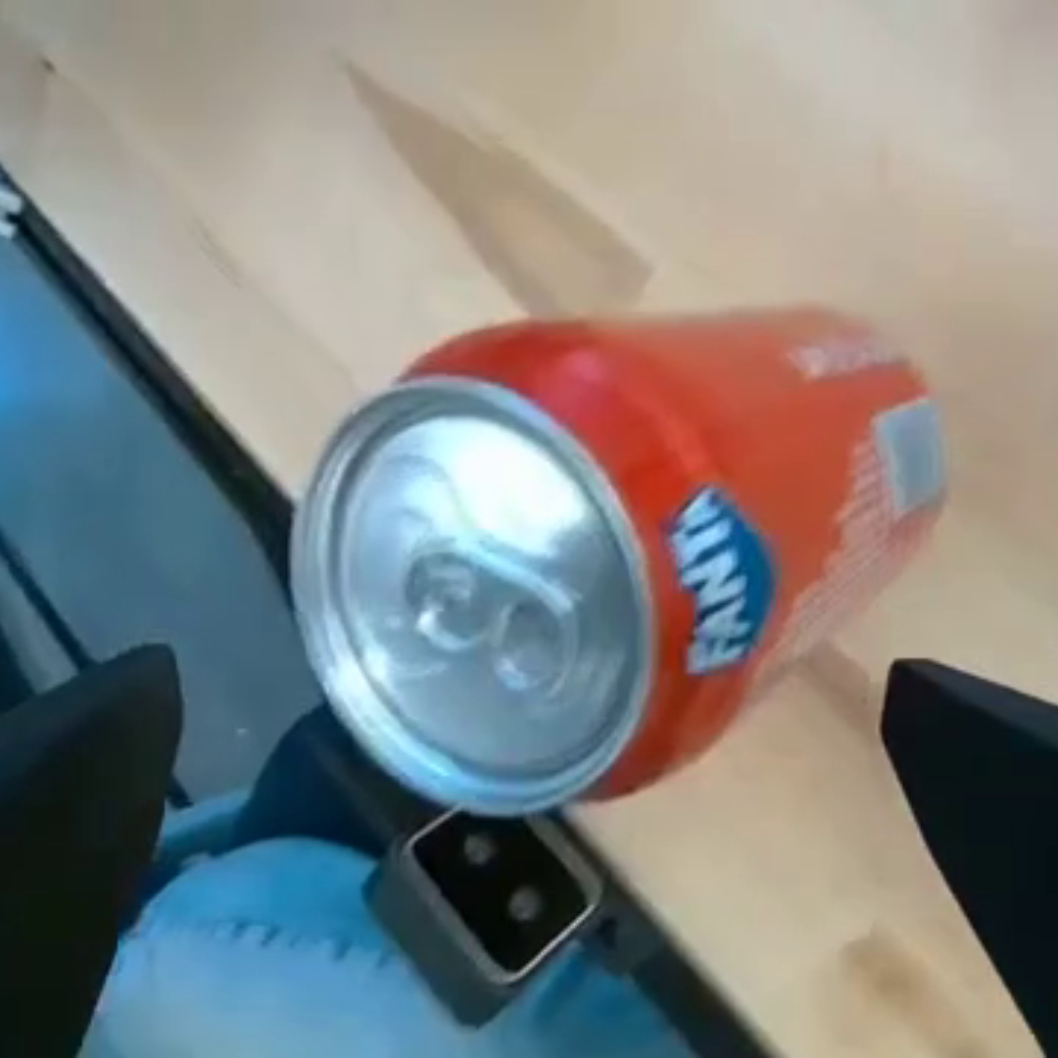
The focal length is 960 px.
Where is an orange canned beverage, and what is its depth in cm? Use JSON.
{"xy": [624, 545], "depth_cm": 10.3}
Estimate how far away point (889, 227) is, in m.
0.190
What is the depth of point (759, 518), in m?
0.112
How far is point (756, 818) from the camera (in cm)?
23.5
